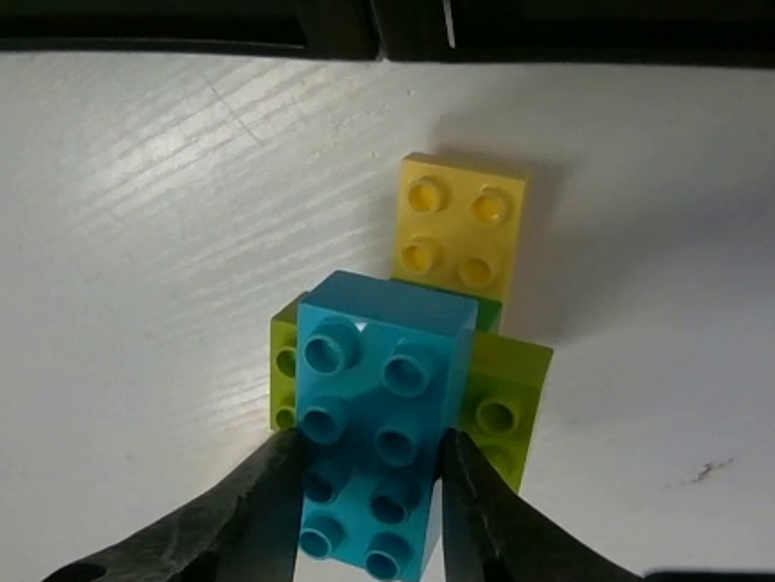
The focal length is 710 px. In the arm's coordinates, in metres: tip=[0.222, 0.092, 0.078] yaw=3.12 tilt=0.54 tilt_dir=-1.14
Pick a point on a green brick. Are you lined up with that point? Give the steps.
Green brick: at (500, 405)
Going straight down, the gripper lands at: (372, 448)
Gap right in the picture ≈ 0.024 m
Gap up in the picture ≈ 0.005 m
Picture right, in the arm's axes = (cos(yaw), sin(yaw)) = (cos(3.12), sin(3.12)) = (-1.000, 0.022)
Picture up, in the arm's axes = (-sin(yaw), cos(yaw)) = (-0.022, -1.000)
Move = gap right × picture right + gap up × picture up = 0.024 × (-1.000, 0.022) + 0.005 × (-0.022, -1.000) = (-0.024, -0.004) m
Target = tip + move = (0.222, 0.092) + (-0.024, -0.004) = (0.198, 0.088) m
Distance to move = √((-0.024)² + (-0.004)²) = 0.024 m
Lined up (within 0.02 m)? 0.024 ≥ 0.02, so no
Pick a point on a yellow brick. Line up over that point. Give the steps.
Yellow brick: at (464, 224)
Going straight down, the gripper lands at: (372, 448)
Gap right in the picture ≈ 0.010 m
Gap up in the picture ≈ 0.039 m
Picture right, in the arm's axes = (cos(yaw), sin(yaw)) = (cos(3.12), sin(3.12)) = (-1.000, 0.022)
Picture up, in the arm's axes = (-sin(yaw), cos(yaw)) = (-0.022, -1.000)
Move = gap right × picture right + gap up × picture up = 0.010 × (-1.000, 0.022) + 0.039 × (-0.022, -1.000) = (-0.011, -0.039) m
Target = tip + move = (0.222, 0.092) + (-0.011, -0.039) = (0.211, 0.053) m
Distance to move = √((-0.011)² + (-0.039)²) = 0.041 m
Lined up before moving (within 0.02 m)? 0.041 ≥ 0.02, so no
